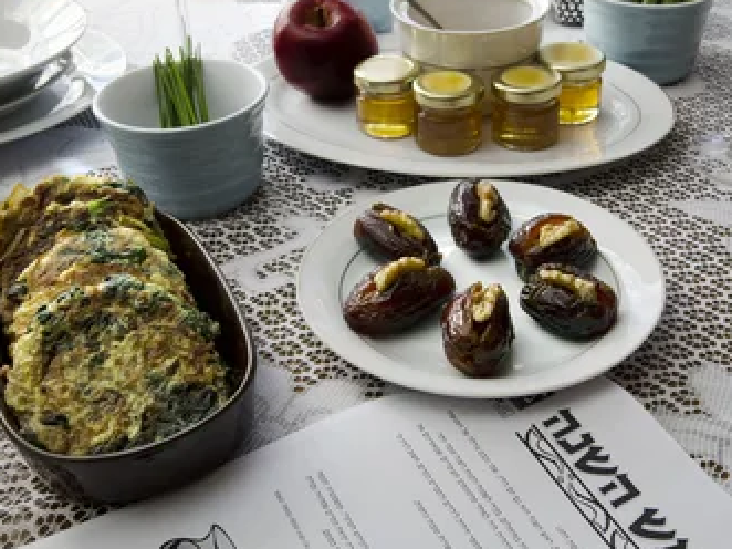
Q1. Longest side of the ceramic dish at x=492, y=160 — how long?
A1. The physical length of the ceramic dish at x=492, y=160 comes to roughly 0.284m.

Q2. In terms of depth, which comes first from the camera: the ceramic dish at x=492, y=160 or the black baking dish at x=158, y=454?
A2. Checking the ceramic dish at x=492, y=160 against the black baking dish at x=158, y=454, the one with less depth is the black baking dish.

